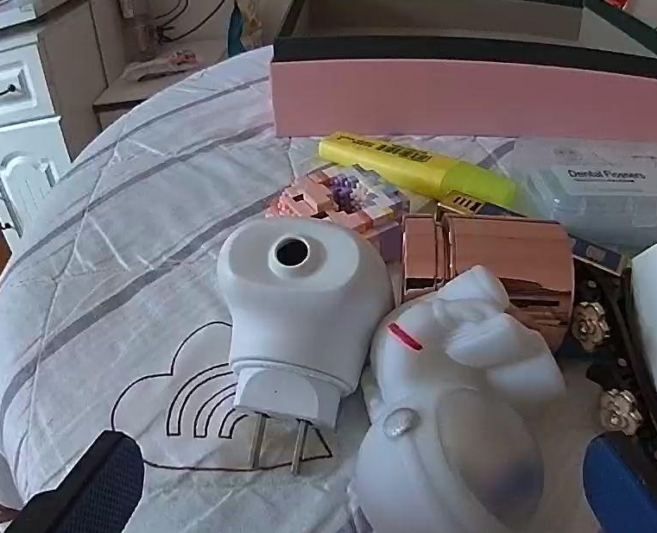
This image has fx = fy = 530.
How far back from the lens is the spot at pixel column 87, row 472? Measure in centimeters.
I'd estimate 8.9 cm.
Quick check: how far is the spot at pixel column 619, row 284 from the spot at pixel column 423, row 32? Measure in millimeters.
Roughly 381 mm.
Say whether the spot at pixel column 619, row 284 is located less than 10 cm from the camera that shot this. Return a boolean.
false
